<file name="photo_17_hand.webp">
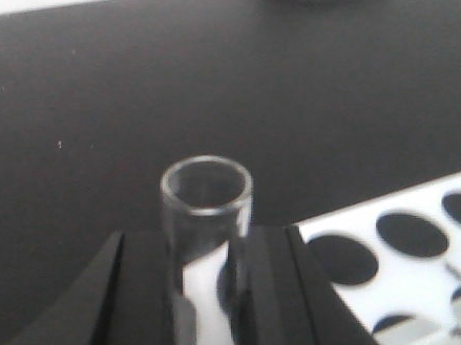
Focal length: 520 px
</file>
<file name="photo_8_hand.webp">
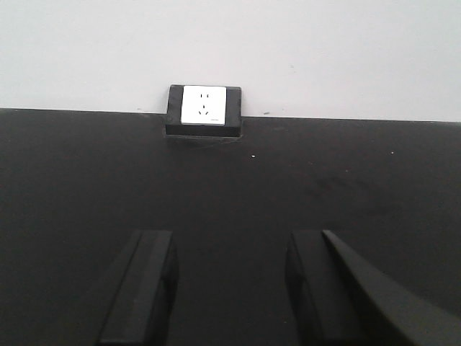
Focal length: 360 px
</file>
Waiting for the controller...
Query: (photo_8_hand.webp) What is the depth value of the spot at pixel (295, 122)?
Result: about 75.1 cm
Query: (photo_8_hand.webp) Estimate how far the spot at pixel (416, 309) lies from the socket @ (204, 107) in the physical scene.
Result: about 64.3 cm
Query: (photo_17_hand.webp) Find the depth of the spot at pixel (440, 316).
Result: about 15.3 cm
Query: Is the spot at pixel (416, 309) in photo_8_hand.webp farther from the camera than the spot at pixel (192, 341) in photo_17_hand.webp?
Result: no
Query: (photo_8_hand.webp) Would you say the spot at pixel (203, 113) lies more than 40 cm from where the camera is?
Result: yes
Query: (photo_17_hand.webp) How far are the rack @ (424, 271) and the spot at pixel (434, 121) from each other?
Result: about 27.4 cm
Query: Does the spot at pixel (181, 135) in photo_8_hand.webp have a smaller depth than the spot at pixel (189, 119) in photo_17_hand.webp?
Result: no
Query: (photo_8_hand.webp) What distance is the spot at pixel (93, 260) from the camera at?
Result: about 44.6 cm
